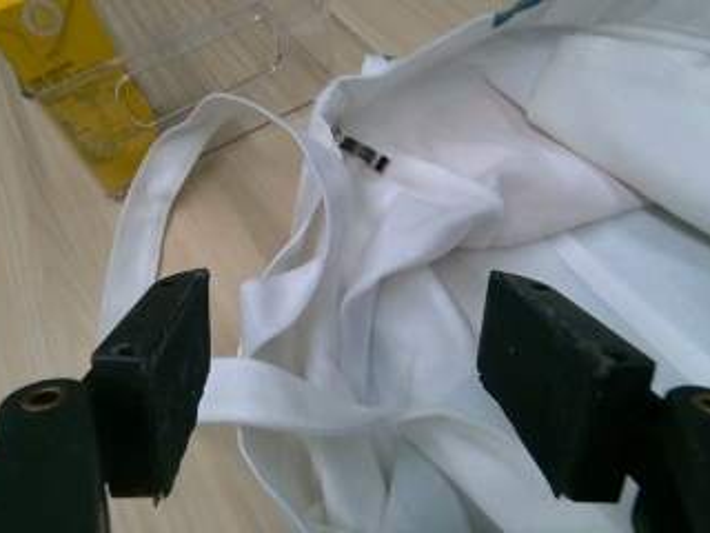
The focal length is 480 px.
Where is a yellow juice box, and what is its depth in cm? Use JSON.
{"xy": [49, 36], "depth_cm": 19.2}
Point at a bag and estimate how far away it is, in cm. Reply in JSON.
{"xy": [569, 127], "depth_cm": 22.3}
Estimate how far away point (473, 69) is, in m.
0.244
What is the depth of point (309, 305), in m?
0.178
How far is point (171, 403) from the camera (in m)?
0.077
